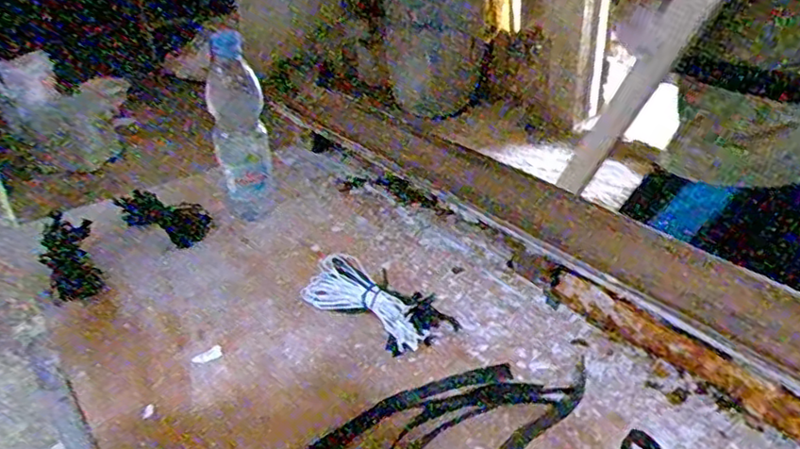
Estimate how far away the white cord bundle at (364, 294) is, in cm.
62.4
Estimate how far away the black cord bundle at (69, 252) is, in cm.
72.0
